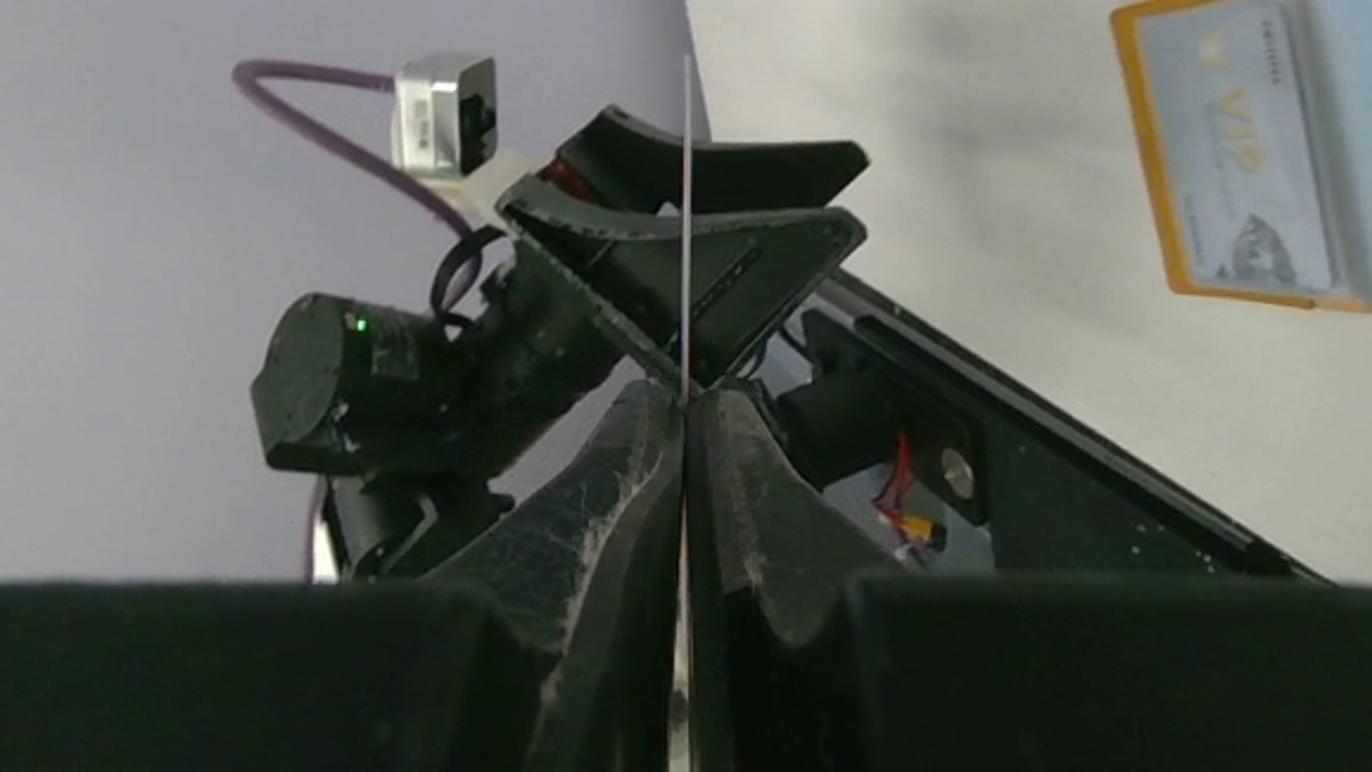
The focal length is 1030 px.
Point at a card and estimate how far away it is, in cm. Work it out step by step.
Location: (1218, 53)
Edge pixels: (1209, 6), (1261, 292)
Size in the image = √((1261 − 1209)² + (292 − 6)²) = 291 px
Actual size ≈ 9.1 cm
Distance from the camera = focal length × actual size ÷ size in the image = 1030 × 9.1 ÷ 291 = 32.2 cm
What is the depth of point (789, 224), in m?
0.35
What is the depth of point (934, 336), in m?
0.56
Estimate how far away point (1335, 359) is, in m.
0.32
